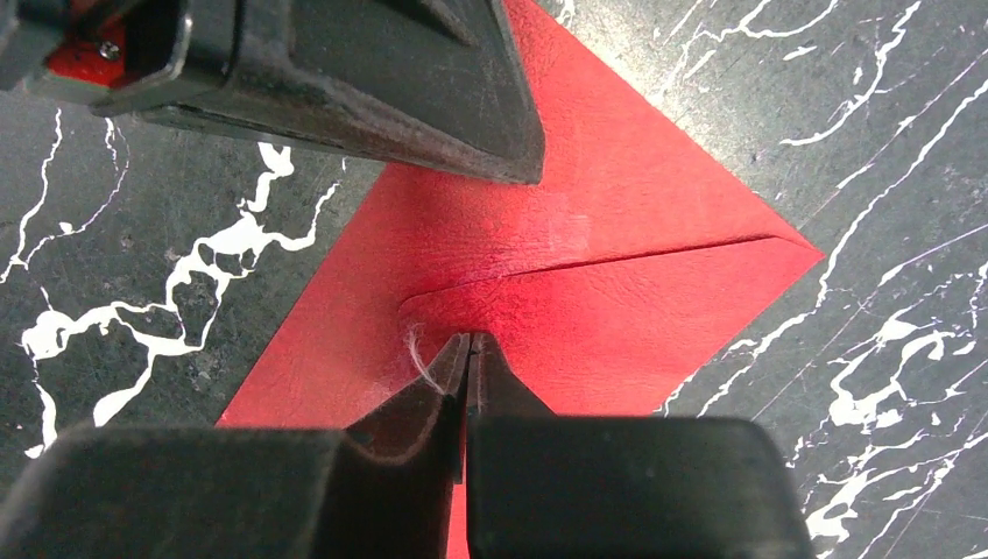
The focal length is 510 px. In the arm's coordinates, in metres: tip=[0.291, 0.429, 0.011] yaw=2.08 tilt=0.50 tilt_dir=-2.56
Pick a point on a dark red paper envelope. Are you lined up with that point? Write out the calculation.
Dark red paper envelope: pixel (615, 264)
Spot straight below the gripper: (468, 339)
Error right in the picture ≈ 0.041 m
Error up in the picture ≈ 0.025 m
Picture right, in the arm's axes = (cos(yaw), sin(yaw)) = (cos(2.08), sin(2.08)) = (-0.487, 0.873)
Picture up, in the arm's axes = (-sin(yaw), cos(yaw)) = (-0.873, -0.487)
Move = error right × picture right + error up × picture up = 0.041 × (-0.487, 0.873) + 0.025 × (-0.873, -0.487) = (-0.042, 0.024) m
Target = tip + move = (0.291, 0.429) + (-0.042, 0.024) = (0.249, 0.453) m
Distance to move = √((-0.042)² + 0.024²) = 0.048 m
Lined up (within 0.02 m)? 0.048 ≥ 0.02, so no
